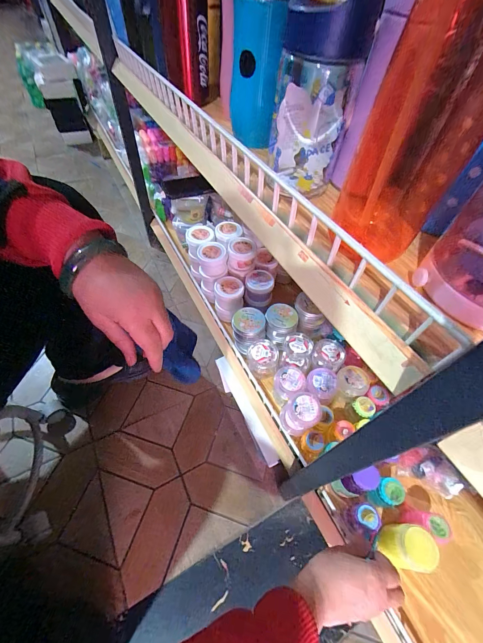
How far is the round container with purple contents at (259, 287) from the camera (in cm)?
65.9
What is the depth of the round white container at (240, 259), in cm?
65.9
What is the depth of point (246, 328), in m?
0.561
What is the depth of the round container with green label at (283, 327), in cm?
60.0
